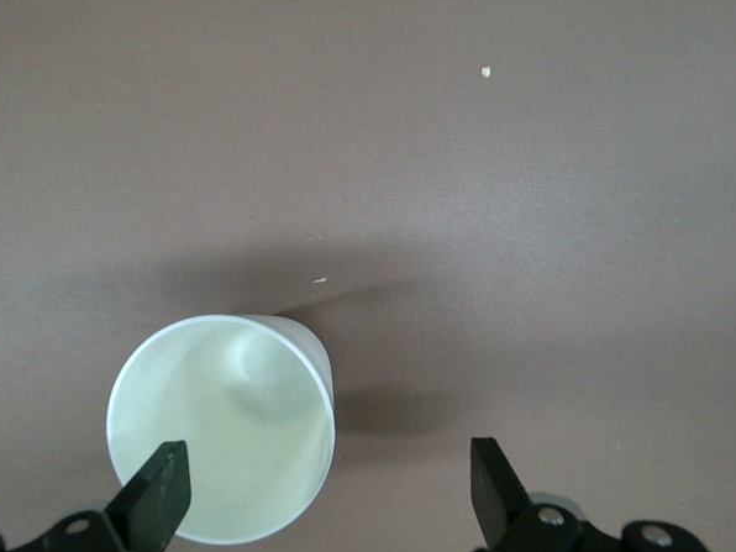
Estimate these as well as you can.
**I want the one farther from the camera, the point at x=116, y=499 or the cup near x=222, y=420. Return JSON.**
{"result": "cup near x=222, y=420"}

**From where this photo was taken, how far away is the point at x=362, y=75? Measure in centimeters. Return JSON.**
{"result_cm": 23.0}

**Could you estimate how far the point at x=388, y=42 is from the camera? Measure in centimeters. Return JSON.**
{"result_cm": 22.8}

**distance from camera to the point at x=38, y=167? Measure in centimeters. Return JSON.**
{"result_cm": 24.0}

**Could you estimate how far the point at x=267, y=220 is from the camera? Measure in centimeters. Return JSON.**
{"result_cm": 23.5}

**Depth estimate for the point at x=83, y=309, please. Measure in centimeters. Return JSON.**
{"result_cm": 24.2}

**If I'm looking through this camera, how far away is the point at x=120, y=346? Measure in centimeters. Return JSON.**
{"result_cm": 24.2}

